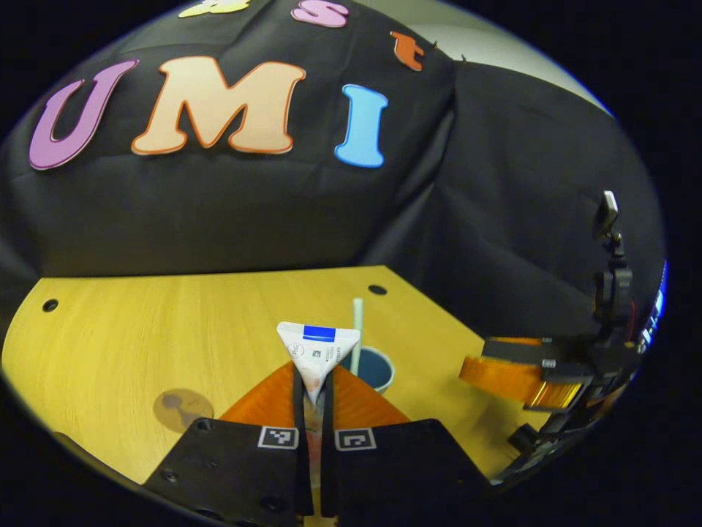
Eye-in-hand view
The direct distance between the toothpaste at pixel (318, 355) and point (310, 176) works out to 50 cm.
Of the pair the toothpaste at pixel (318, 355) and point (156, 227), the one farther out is point (156, 227).
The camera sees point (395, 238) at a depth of 79 cm.
